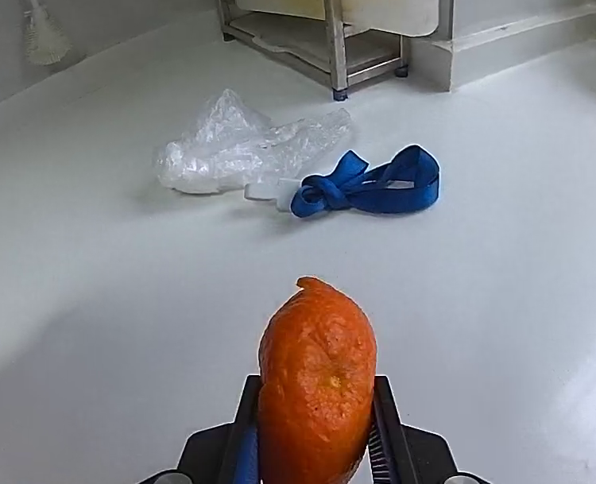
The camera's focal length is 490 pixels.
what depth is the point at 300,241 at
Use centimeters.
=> 28.5
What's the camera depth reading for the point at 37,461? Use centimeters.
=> 20.1
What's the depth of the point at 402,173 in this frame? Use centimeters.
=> 29.2
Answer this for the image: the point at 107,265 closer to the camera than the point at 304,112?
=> yes
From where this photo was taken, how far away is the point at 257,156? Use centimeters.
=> 31.2
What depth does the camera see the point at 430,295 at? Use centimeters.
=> 24.8
